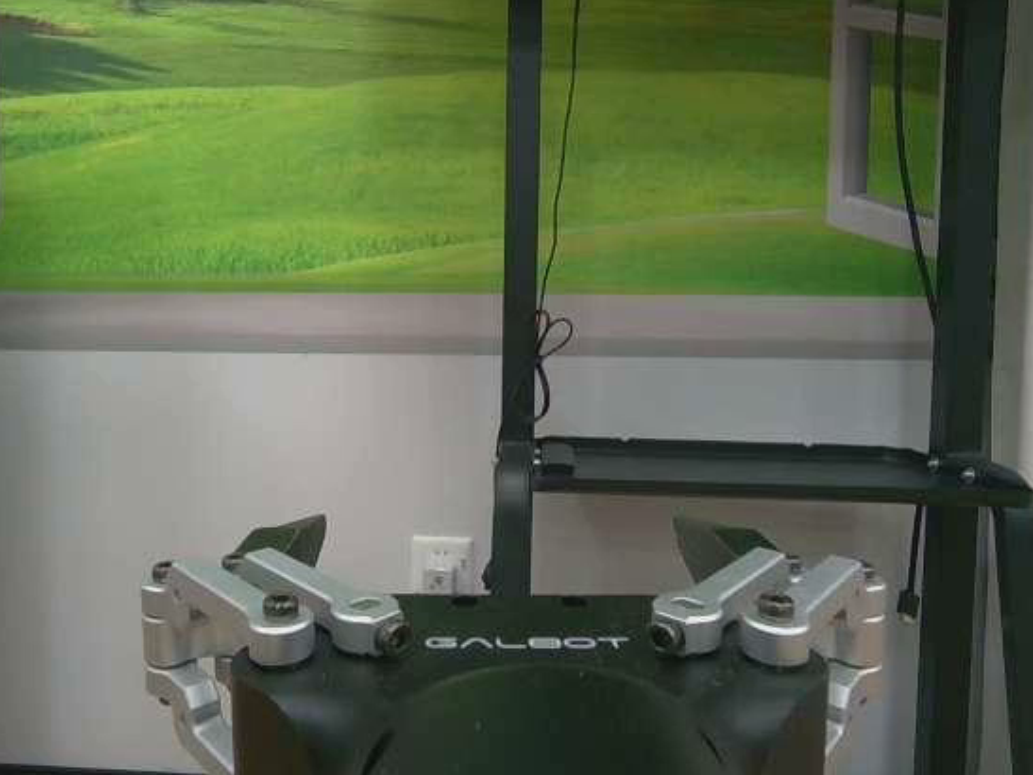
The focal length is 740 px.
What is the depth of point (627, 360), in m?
1.015
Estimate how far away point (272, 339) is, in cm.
104.5
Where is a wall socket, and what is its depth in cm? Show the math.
Location: (442, 558)
Opposite edges: (412, 565), (474, 565)
Size in pixels = 474 - 412 = 62 px
Real size: about 8.8 cm
Depth = focal length * real size / size in pixels = 740 * 8.8 / 62 = 105.0 cm
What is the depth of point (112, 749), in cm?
110.0
